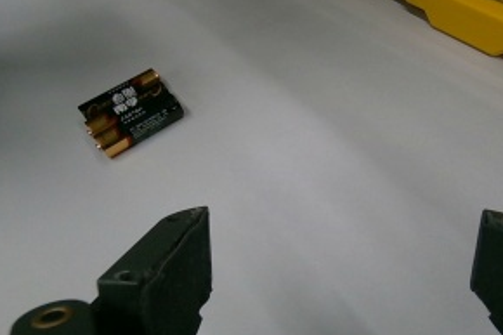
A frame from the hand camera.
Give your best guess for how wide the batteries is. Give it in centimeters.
approx. 5.0 cm

